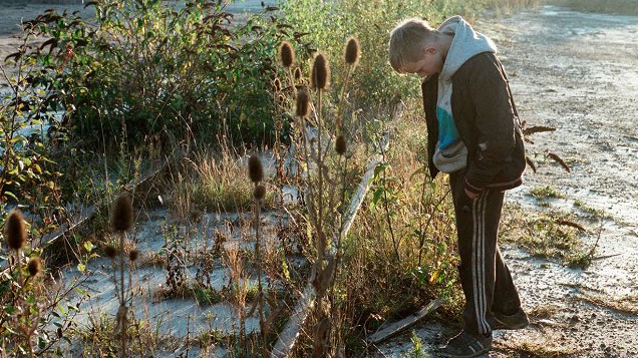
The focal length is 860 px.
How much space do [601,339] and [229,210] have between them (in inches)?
128

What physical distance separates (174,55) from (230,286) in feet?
14.1

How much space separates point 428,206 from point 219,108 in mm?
2931

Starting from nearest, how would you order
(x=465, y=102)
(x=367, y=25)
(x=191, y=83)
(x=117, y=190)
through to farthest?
(x=465, y=102) → (x=117, y=190) → (x=191, y=83) → (x=367, y=25)

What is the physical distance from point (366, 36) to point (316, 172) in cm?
533

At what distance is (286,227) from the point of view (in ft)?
20.8

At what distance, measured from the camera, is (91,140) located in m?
8.27

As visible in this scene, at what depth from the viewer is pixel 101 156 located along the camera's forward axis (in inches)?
323

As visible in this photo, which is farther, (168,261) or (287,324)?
(168,261)

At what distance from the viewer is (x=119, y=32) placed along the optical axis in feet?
28.5

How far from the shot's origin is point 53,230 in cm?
586

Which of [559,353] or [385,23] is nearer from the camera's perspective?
[559,353]

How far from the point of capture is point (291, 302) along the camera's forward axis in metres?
5.10

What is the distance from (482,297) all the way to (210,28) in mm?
5181

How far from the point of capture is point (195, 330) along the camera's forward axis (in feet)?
16.0

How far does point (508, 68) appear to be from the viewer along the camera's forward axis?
637 inches

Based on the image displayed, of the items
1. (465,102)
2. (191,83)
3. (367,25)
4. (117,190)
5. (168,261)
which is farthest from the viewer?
(367,25)

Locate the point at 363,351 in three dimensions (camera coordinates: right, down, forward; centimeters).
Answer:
(24, 93, 462)

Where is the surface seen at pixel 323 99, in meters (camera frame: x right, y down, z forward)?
(0.05, -0.80, 8.68)

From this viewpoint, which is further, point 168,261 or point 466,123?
point 168,261

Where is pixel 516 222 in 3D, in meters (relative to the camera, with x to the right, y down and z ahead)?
(1.59, 0.35, 6.93)

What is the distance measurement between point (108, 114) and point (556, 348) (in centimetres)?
526

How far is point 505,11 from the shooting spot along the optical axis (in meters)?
27.4
